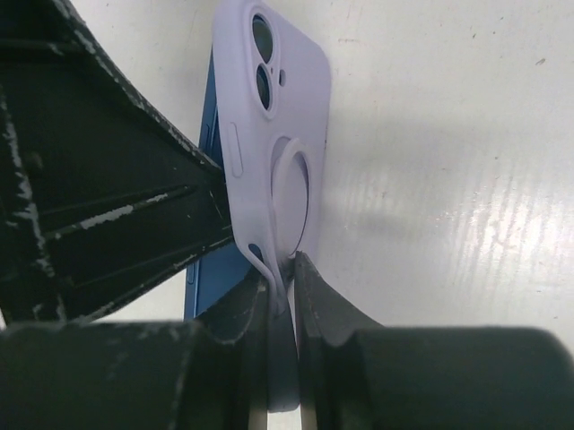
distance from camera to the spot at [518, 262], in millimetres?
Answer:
153 millimetres.
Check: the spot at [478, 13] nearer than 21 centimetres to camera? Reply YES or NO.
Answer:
YES.
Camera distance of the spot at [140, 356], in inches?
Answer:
1.3 inches.
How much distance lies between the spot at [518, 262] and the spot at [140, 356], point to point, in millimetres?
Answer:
167 millimetres.
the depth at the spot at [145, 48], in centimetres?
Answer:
21.7 centimetres.
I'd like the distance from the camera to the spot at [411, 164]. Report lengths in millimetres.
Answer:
167 millimetres.
